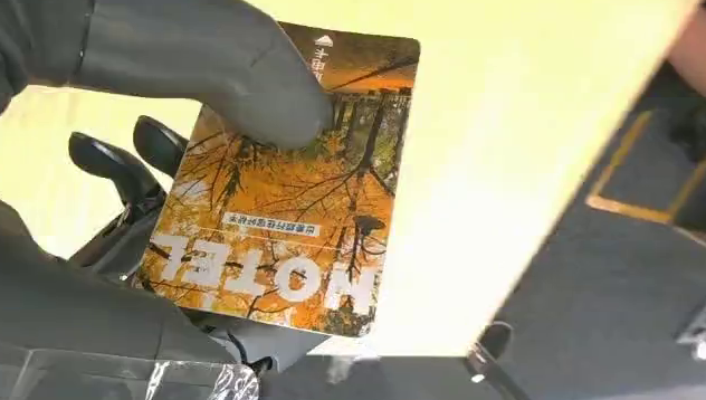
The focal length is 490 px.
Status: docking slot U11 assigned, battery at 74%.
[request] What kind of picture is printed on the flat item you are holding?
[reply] It is printed with a scene of trees with orange autumn leaves.
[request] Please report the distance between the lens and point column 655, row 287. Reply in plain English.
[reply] Somewhere near 2.65 metres.
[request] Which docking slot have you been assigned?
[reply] I have been assigned docking slot U11.
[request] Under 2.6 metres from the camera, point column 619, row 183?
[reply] Yes
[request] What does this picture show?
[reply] It shows a dark robotic gripper holding a card-like item with an orange autumn tree design over a pale yellow surface.
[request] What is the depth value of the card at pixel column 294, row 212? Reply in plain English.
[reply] About 0.11 metres.
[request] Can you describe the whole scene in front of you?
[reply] Dark grey gripper fingers are holding a flat, card-like item with an autumn tree picture and white lettering on it. Behind it is a pale yellow, brightly lit surface like a tabletop. Off to the right is a dark grey floor with a yellow-orange outline on it.
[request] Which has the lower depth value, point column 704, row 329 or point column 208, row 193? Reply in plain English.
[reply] The nearer one is point column 208, row 193.
